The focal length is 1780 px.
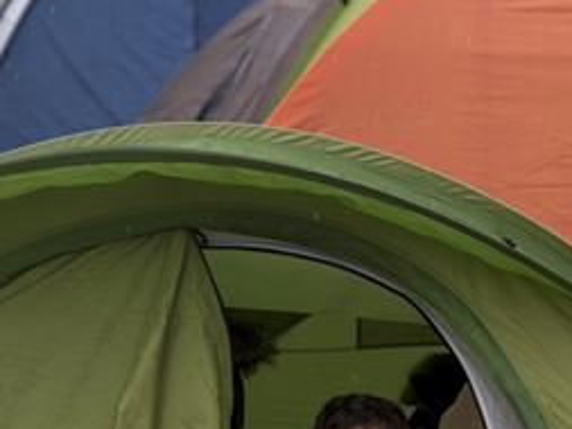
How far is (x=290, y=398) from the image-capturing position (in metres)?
5.45

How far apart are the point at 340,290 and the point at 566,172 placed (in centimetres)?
107

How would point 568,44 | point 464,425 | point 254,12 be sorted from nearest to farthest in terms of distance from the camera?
point 464,425
point 568,44
point 254,12

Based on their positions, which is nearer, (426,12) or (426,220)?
(426,220)

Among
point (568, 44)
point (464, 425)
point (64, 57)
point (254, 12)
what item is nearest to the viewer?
point (464, 425)

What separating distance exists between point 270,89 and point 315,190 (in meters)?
4.27

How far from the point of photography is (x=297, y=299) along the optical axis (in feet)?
18.0

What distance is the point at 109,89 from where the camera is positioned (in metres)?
10.5

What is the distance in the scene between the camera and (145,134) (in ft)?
12.6

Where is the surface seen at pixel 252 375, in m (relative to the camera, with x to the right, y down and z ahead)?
(-0.10, 0.50, 5.44)

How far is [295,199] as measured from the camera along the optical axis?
4018mm

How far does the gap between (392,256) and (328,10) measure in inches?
158

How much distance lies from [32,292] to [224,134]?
594 millimetres

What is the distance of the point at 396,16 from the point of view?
6.53m

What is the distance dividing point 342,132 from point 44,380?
266 cm

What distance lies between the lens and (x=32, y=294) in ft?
13.1

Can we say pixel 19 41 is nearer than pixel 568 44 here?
No

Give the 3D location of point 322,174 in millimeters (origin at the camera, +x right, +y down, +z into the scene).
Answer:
(74, -81, 3671)

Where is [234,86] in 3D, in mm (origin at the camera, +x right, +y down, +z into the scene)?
(-247, -604, 8476)

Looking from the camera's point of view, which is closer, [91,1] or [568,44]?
[568,44]

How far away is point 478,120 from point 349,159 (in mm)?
2496

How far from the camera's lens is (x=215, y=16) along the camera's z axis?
11013mm

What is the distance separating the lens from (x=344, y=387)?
5.51 meters
